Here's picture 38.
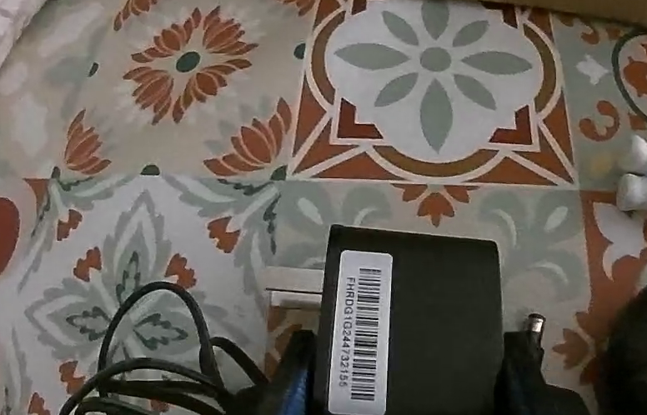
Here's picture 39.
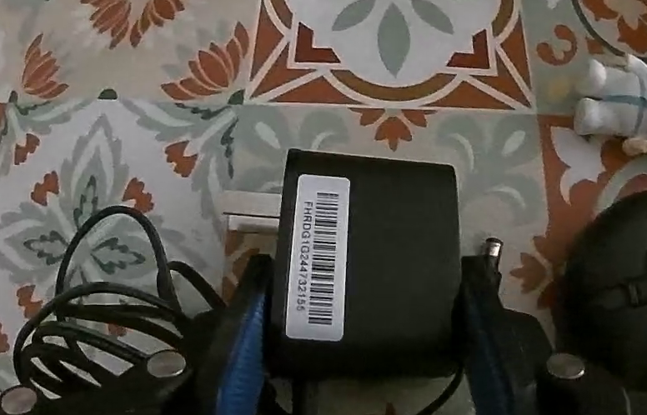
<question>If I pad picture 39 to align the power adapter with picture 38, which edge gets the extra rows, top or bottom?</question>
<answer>Top</answer>
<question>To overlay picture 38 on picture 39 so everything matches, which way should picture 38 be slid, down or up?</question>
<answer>Up</answer>
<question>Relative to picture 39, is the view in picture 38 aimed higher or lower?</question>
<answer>Higher</answer>
